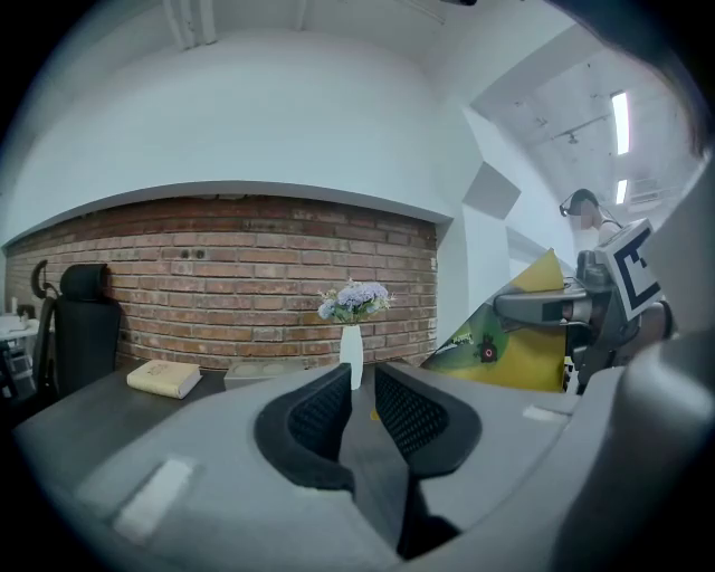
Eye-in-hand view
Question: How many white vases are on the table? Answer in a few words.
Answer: Just one vase.

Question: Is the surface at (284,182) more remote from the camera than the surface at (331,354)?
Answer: No

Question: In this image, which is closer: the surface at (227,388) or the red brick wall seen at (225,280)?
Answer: The surface at (227,388)

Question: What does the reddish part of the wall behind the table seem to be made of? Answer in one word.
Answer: Brick

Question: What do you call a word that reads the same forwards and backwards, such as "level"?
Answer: A word that reads the same in both directions is called a palindrome.

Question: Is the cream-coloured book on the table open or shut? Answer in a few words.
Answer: It is shut.

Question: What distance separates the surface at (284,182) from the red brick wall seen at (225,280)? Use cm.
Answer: 41.3 cm

